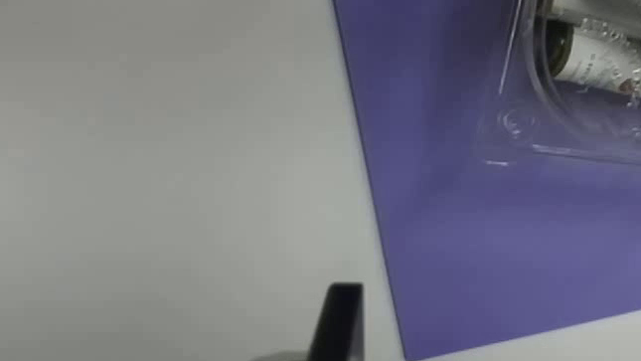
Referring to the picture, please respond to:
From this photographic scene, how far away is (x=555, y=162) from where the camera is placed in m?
0.350

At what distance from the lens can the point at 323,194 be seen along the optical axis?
0.352 metres

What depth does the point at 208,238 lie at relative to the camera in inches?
14.07

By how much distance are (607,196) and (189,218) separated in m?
0.207

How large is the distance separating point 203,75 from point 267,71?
2.7cm

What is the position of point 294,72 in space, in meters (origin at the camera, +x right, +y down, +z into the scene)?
(-0.010, -0.047, 0.330)

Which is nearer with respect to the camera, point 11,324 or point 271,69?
point 271,69

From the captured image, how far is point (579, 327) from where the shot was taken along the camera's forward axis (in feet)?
1.271

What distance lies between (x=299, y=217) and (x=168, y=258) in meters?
0.065

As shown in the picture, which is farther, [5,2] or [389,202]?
[389,202]

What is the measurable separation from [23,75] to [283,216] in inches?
4.85

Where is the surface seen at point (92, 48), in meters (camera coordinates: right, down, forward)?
(-0.092, -0.054, 0.323)

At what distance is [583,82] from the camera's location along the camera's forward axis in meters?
0.314

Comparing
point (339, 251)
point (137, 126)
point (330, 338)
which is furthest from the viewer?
point (339, 251)

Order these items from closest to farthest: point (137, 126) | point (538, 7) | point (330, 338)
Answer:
point (330, 338), point (538, 7), point (137, 126)

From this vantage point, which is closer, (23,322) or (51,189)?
(51,189)

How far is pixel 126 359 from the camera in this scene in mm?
380

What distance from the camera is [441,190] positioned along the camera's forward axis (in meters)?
0.353

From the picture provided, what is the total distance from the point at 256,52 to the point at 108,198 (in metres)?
0.096

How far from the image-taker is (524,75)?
0.333m

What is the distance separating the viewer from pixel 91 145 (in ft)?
1.110

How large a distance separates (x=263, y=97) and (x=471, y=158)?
0.332ft

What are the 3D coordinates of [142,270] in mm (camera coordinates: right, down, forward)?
(-84, 44, 362)
